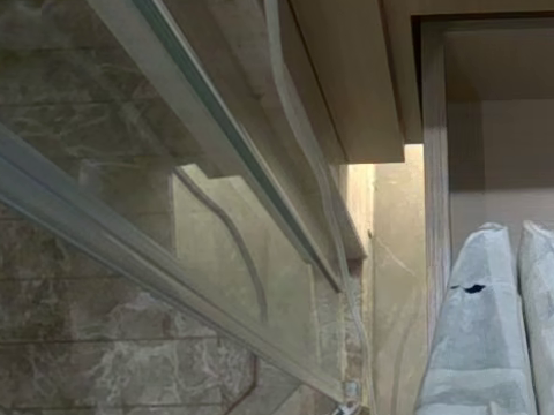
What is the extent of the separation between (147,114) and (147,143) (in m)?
0.013

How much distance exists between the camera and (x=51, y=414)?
0.936 meters

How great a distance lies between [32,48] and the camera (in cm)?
28.6

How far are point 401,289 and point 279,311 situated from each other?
35.7cm

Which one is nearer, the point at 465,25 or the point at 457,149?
the point at 465,25

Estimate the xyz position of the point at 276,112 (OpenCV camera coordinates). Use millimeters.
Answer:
(2, -67, 559)

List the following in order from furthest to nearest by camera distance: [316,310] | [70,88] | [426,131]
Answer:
[316,310] > [426,131] > [70,88]

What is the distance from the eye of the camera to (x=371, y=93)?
63.4 cm

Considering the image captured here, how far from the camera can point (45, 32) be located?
0.295 metres

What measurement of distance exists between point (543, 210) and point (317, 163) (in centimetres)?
20.5

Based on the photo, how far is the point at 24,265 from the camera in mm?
1017

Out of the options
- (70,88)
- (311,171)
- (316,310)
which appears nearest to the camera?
(70,88)

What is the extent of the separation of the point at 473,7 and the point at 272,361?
0.966ft

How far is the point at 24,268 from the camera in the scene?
1.016 m

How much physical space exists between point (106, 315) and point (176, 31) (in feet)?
2.057

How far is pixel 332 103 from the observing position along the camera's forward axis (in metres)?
0.657

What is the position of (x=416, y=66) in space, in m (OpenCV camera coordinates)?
(0.115, -0.117, 0.622)

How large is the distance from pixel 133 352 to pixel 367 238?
313 millimetres

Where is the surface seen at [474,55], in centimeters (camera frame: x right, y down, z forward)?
(16.5, -12.8, 62.4)

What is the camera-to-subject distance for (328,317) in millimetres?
823

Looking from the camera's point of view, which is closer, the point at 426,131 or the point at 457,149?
the point at 426,131

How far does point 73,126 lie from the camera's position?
0.307 meters
